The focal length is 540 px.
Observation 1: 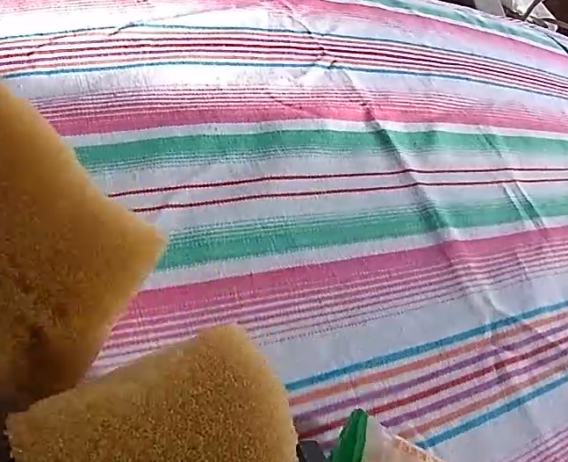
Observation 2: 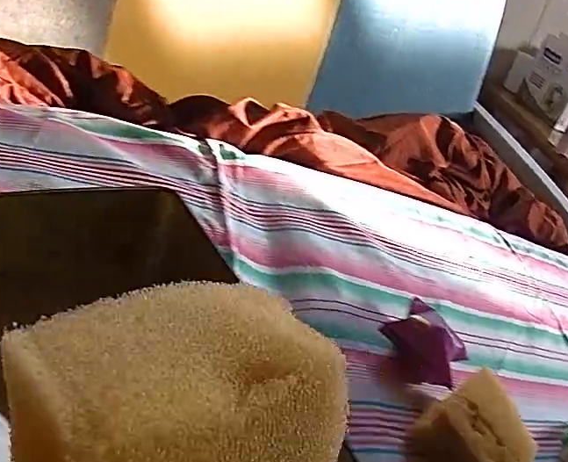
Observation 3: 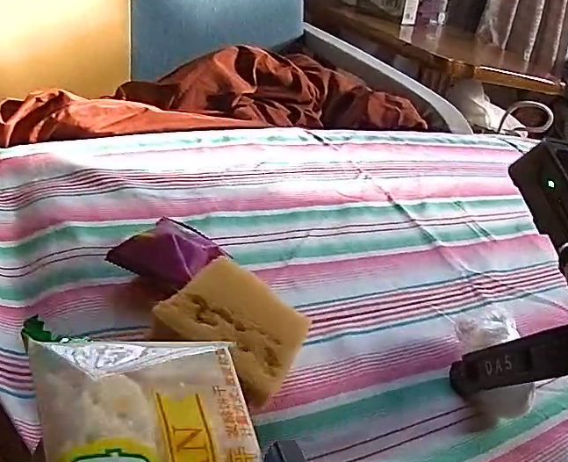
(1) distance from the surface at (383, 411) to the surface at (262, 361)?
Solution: Around 7.6 cm, point to point.
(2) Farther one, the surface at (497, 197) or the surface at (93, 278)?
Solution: Probably the surface at (497, 197).
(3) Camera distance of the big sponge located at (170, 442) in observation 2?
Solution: Looks like 6.8 cm.
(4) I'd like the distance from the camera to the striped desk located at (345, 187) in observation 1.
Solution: 21.5 cm, roughly.
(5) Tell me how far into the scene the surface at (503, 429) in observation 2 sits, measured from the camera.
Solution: 27.2 cm from the camera.
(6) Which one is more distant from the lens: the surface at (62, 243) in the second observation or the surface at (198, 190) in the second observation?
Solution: The more distant is the surface at (198, 190) in the second observation.
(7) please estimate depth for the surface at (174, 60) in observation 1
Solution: The camera is 23.0 cm from the surface at (174, 60) in observation 1.
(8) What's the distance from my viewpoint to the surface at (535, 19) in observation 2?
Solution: It's roughly 136.6 cm from the lens.
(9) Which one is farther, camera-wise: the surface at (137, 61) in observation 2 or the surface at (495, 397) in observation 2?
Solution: Probably the surface at (137, 61) in observation 2.
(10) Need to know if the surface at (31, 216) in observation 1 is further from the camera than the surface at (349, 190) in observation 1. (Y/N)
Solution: N
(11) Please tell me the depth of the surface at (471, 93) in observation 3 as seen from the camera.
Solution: Somewhere near 120.8 cm.
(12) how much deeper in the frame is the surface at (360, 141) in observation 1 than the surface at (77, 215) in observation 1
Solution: I'd say 12.5 cm.
